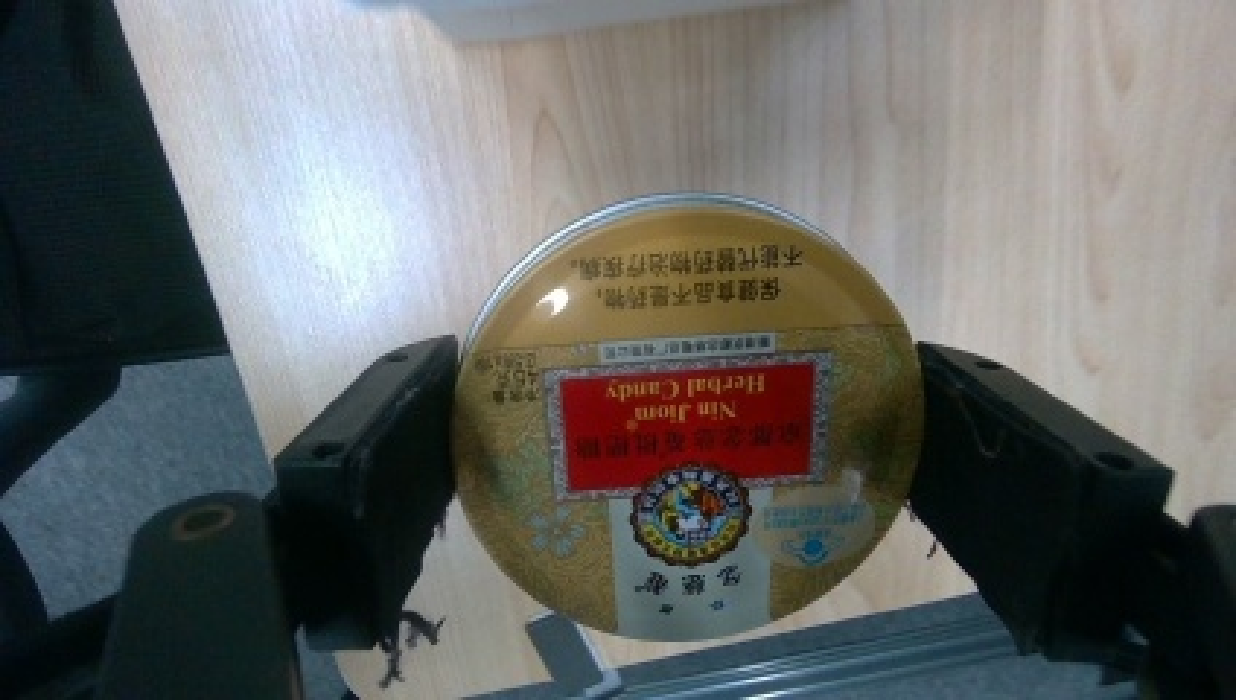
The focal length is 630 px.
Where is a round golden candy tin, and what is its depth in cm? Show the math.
Location: (689, 395)
Edge pixels: (456, 417), (919, 417)
Size in pixels = 919 - 456 = 463 px
Physical size ≈ 6.3 cm
Depth = focal length × physical size / size in pixels = 630 × 6.3 / 463 = 8.6 cm
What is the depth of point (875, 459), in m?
0.087
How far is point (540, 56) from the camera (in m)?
0.212
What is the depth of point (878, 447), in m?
0.087
